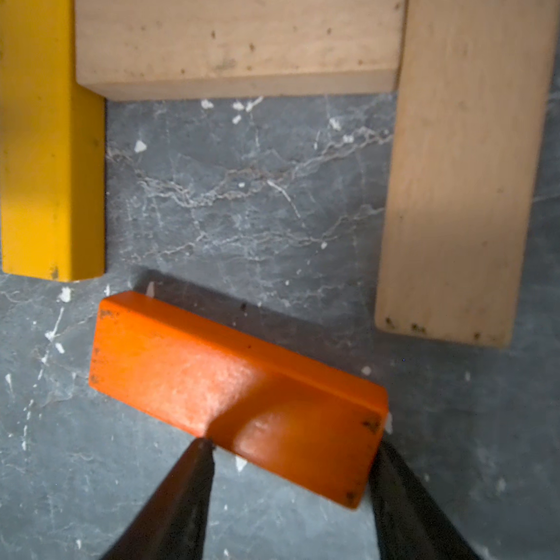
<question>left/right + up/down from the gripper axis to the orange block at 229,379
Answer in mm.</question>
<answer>Left by 19 millimetres / up by 22 millimetres.</answer>
